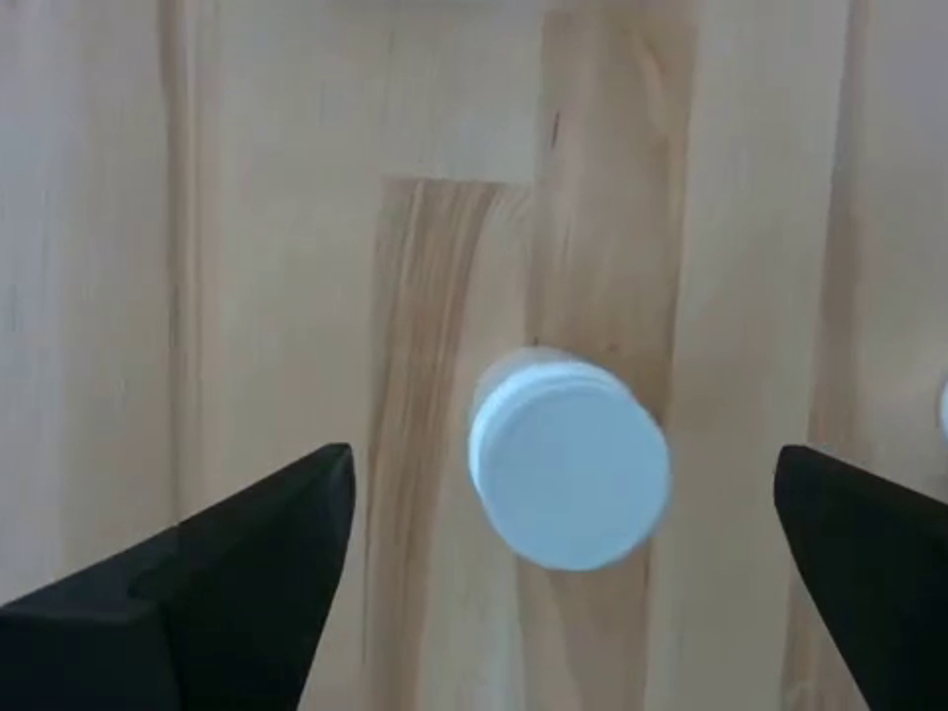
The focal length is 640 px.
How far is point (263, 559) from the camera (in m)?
0.074
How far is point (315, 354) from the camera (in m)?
0.185
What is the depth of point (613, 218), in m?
0.187
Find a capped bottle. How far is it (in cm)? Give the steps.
Pixel: (569, 471)
Edge pixels: (469, 460), (670, 460)
Size in pixels = 670 - 469 = 201 px
True size ~ 3.9 cm
Depth = focal length * true size / size in pixels = 640 * 3.9 / 201 = 12.4 cm
